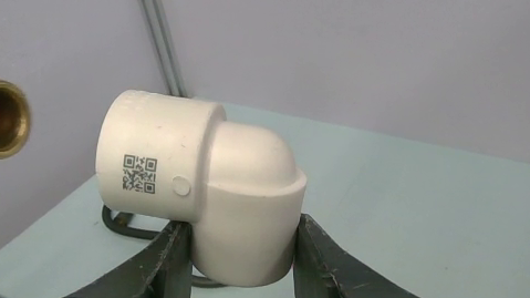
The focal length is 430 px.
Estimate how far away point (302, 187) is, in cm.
12.5
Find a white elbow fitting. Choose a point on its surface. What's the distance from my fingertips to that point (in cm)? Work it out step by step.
Where the fingertips would meet: pixel (243, 224), depth ~ 14.9 cm
White elbow fitting: pixel (177, 162), depth ~ 11.4 cm
Ahead = object depth - fingertip depth = 11.4 - 14.9 = -3.5 cm
Right of the fingertips ~ -1.7 cm
Down from the fingertips ~ -2.0 cm
Straight-line distance = sqrt(ahead**2 + right**2 + down**2) = sqrt((-3.5)**2 + (-1.7)**2 + (-2.0)**2) = 4.4 cm
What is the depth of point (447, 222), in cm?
55.4
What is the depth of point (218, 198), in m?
0.12
